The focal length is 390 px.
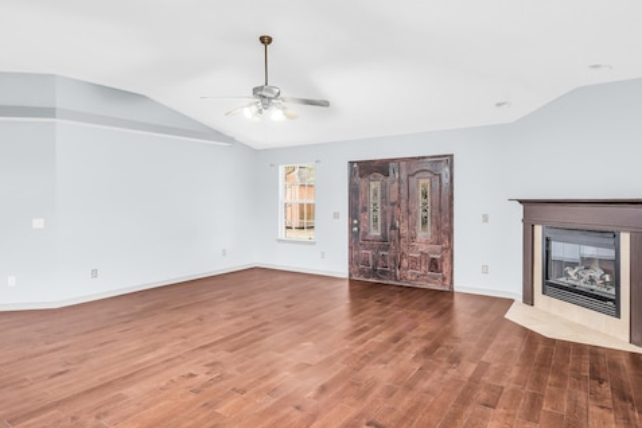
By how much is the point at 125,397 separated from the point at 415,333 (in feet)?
8.76

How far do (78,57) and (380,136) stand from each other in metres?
4.29

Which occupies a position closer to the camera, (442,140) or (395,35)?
(395,35)

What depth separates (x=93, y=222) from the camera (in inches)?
215

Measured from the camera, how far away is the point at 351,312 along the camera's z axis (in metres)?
4.81

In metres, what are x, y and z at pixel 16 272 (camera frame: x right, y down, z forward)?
(-3.82, 0.73, 4.99)

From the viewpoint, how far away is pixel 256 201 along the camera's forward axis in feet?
26.5

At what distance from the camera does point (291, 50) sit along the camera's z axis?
393 centimetres

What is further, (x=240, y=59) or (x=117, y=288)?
(x=117, y=288)

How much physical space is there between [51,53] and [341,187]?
447 cm

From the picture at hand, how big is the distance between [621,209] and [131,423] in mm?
4550

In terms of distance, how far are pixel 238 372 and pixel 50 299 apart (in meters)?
3.37

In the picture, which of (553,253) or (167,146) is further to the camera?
(167,146)

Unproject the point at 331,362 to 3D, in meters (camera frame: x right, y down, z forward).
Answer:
(0.10, 1.26, 3.34)

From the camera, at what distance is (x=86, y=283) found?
17.8ft

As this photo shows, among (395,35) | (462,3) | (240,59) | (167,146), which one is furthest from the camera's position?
(167,146)

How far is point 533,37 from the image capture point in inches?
121

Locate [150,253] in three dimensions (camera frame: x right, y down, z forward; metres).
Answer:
(-2.69, 0.62, 6.20)

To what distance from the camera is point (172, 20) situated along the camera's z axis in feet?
11.5

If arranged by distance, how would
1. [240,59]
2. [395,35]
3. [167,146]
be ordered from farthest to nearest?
[167,146]
[240,59]
[395,35]

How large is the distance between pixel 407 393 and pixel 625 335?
2.54 metres

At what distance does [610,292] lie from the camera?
155 inches

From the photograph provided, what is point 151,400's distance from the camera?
9.07 feet
